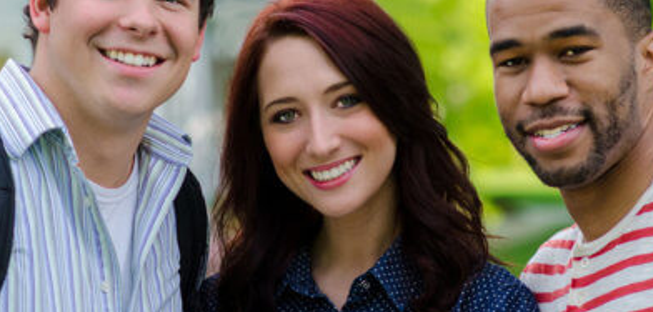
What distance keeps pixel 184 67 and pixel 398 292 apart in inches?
34.6

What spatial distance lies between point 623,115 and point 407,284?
2.68 ft

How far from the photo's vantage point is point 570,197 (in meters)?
3.06

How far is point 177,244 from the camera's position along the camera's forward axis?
3426 mm

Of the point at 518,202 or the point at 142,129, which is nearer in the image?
the point at 142,129

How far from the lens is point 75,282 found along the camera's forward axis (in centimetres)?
292

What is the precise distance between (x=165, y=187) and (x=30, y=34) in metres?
0.63

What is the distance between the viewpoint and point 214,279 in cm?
357

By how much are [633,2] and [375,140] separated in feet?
2.69

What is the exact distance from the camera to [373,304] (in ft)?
10.9

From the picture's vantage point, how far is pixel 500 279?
130 inches

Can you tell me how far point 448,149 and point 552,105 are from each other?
0.71m

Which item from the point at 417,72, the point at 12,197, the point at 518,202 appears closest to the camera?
the point at 12,197

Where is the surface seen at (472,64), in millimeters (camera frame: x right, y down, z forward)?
(3292, -2070, 26338)

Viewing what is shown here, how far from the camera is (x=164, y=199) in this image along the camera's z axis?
3288mm

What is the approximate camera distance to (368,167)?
334cm

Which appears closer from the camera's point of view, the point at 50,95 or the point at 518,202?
the point at 50,95

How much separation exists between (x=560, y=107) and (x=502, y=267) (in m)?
0.64

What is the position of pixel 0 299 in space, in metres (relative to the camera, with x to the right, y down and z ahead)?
(-0.77, 0.34, 2.75)

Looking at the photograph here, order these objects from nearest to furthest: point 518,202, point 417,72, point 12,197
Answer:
point 12,197 < point 417,72 < point 518,202

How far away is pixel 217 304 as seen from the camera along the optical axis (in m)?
3.47

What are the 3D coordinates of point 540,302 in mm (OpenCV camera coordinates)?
(593, 406, 3249)
